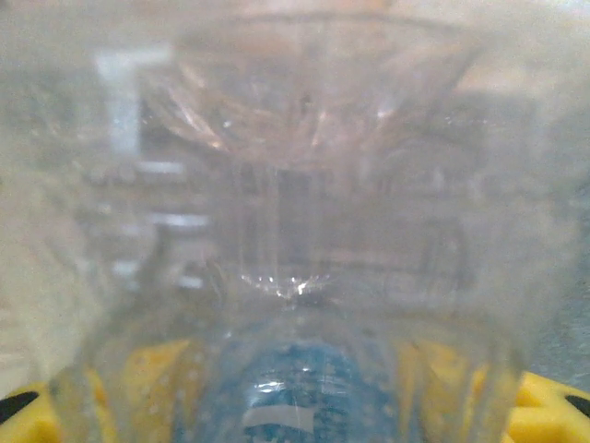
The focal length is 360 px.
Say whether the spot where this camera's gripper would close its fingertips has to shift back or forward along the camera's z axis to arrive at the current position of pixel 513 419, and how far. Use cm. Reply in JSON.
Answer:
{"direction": "back", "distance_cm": 3.7}

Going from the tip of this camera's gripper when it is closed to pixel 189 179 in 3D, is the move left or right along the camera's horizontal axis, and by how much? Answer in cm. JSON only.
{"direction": "left", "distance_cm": 6.9}

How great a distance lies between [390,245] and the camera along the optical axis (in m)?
0.22

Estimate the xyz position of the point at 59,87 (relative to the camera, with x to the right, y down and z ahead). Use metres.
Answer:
(-0.157, -0.086, 0.234)

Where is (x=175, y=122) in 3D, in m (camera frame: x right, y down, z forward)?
(-0.079, -0.061, 0.229)

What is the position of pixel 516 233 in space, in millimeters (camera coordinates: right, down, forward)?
(136, 9, 223)

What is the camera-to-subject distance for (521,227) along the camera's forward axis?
0.733 ft

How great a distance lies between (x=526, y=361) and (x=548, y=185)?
11.2 centimetres

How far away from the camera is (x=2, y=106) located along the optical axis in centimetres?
23.0

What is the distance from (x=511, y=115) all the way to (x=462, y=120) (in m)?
0.04

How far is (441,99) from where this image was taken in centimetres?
23.4

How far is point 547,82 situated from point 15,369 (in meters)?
0.38

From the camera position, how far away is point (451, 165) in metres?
0.23

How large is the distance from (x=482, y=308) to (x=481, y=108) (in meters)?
0.13

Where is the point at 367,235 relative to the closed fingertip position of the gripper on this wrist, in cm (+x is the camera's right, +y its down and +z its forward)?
(4.1, -2.5, 12.6)

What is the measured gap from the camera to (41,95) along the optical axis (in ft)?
0.76

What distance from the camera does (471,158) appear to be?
23.0 centimetres

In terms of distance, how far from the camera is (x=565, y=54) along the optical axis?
225 mm

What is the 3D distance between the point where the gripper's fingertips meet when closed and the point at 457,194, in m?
0.17

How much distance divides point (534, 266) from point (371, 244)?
0.10 metres

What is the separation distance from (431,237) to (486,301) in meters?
0.05

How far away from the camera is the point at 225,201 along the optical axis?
0.725 feet
